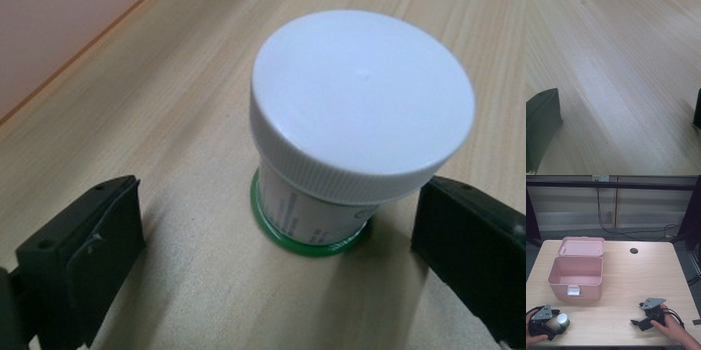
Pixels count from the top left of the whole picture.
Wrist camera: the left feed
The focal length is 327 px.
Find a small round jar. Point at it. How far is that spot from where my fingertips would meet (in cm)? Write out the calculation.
Where the fingertips would meet: at (273, 192), depth ≈ 11.4 cm
Small round jar: at (348, 141), depth ≈ 5.3 cm
Ahead = object depth - fingertip depth = 5.3 - 11.4 = -6.1 cm
Right of the fingertips ≈ 0.7 cm
Down from the fingertips ≈ -1.2 cm
Distance = √(ahead² + right² + down²) = √((-6.1)² + 0.7² + (-1.2)²) = 6.3 cm
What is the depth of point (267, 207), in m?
0.093
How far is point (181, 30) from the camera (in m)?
0.145
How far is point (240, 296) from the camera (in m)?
0.093
